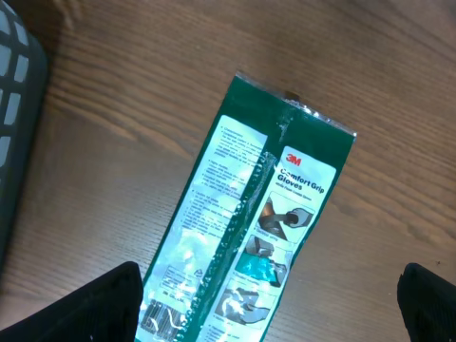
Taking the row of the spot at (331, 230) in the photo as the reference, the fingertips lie below it.
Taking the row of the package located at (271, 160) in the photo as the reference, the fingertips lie below it.
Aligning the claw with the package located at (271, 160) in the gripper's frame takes 0.003 metres to the right and 0.052 metres down.
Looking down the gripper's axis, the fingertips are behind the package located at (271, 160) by 0.209 metres.
